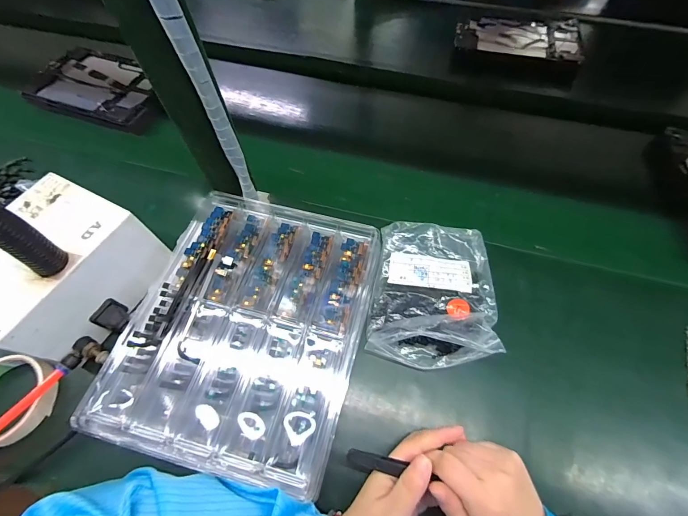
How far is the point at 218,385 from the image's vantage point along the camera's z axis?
325mm

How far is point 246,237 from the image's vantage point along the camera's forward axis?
399 millimetres

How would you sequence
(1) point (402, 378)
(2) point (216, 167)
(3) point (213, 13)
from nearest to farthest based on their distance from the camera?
(1) point (402, 378) < (2) point (216, 167) < (3) point (213, 13)

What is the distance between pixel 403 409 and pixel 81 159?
611mm

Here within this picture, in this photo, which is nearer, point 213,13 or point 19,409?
point 19,409

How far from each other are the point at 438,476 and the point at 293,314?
192mm

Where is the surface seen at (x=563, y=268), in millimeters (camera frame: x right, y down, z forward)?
(269, 13, 396)

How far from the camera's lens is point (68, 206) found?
35.6 cm

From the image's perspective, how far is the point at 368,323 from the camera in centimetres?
38.4

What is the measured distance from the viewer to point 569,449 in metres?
0.33

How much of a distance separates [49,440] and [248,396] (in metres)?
0.21

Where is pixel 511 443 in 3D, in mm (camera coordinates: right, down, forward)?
(172, 191, 337)

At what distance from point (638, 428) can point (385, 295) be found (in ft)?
0.93

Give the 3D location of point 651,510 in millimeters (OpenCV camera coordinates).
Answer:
(284, 234, 302)

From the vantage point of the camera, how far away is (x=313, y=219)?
1.344ft

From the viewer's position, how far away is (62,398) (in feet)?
1.19

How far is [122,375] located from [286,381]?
160 millimetres

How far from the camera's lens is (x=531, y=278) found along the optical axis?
40.5cm

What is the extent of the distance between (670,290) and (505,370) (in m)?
0.20

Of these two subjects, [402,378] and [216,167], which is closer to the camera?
[402,378]

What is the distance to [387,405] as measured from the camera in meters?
0.34

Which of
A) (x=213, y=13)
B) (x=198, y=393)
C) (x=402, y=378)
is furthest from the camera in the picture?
(x=213, y=13)
